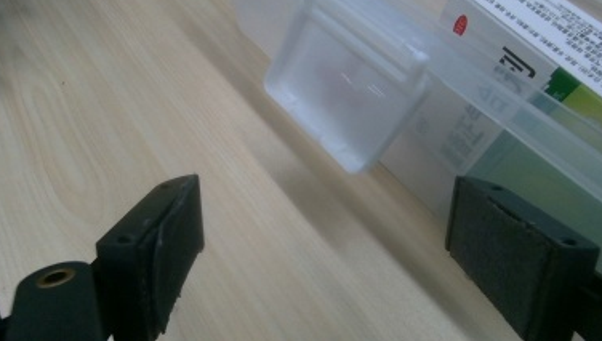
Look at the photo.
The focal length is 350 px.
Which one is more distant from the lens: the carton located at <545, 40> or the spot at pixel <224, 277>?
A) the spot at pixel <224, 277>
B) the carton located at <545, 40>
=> A) the spot at pixel <224, 277>
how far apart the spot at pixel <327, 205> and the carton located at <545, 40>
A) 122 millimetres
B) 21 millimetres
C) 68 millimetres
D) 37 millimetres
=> A) 122 millimetres
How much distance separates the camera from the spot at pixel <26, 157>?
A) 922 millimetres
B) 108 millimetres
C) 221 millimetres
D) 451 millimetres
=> C) 221 millimetres
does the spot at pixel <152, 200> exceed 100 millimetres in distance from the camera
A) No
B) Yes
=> A) No
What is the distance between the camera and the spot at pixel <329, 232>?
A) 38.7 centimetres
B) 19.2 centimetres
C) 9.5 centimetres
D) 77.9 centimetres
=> B) 19.2 centimetres
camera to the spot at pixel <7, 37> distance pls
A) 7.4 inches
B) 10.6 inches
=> B) 10.6 inches
